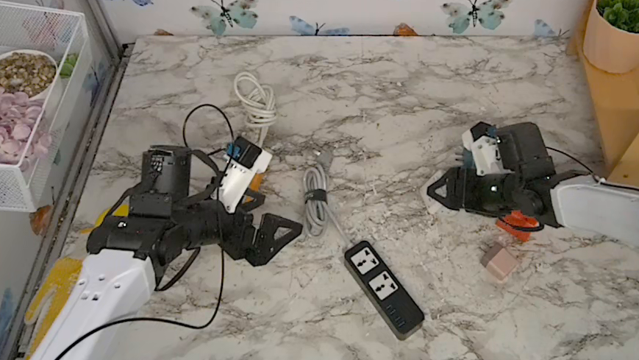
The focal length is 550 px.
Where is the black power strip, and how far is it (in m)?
(384, 292), 0.860 m
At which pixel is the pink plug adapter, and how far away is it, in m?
(501, 265), 0.899 m
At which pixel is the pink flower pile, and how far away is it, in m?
(6, 129), 0.630 m
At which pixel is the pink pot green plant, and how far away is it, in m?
(625, 23), 1.015 m
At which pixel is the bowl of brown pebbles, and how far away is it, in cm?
(34, 74), 71.2 cm
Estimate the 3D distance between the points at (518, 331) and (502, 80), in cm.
51.7
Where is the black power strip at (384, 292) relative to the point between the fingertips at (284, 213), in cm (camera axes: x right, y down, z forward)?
14.8, 13.5, 6.3
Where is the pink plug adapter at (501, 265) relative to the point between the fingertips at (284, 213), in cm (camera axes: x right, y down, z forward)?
33.9, 10.4, 10.2
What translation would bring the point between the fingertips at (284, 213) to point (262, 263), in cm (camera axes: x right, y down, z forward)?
-1.7, 4.4, -9.3
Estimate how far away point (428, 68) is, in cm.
119.6
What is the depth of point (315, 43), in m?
1.254
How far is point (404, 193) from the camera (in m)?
1.002
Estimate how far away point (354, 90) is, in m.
1.156
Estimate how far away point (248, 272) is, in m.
0.911
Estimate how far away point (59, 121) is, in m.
0.713
